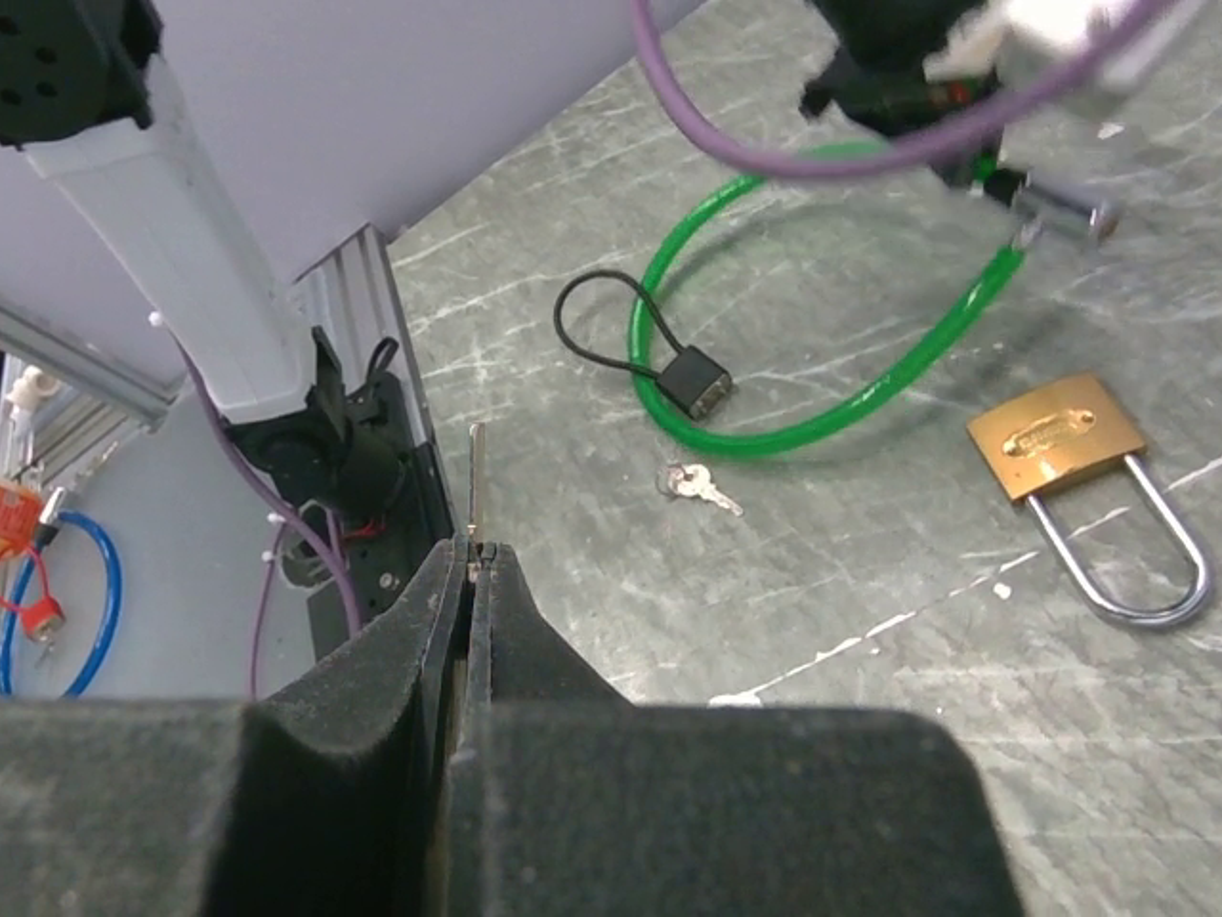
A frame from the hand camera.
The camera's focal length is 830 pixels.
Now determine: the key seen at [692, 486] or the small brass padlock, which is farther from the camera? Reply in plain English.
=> The key is further away.
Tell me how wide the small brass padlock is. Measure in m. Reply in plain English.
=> I'd say 0.049m.
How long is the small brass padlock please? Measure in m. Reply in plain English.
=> around 0.114m
